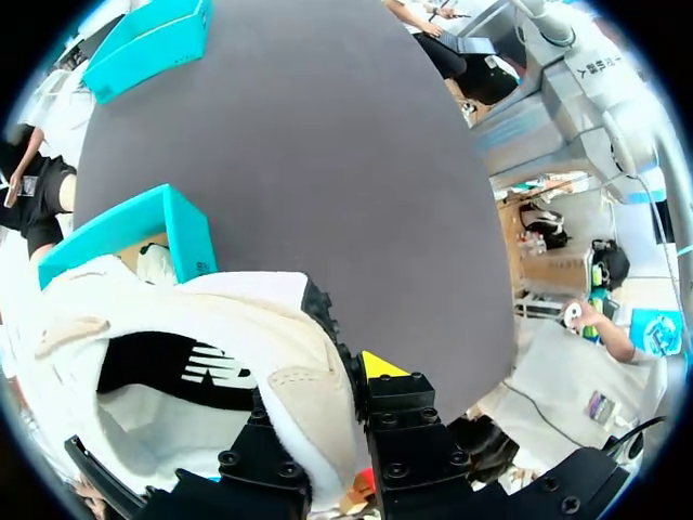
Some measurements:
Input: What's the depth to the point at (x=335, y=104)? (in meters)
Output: About 0.365 m from the camera.
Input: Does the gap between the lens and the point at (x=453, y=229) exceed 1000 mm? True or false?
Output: False
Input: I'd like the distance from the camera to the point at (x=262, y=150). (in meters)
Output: About 0.326 m.
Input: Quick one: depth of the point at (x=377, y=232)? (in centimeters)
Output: It's 38.4 cm away.
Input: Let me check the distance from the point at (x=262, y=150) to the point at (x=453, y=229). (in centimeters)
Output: Somewhere around 39.6 cm.
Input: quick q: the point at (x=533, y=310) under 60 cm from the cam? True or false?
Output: False
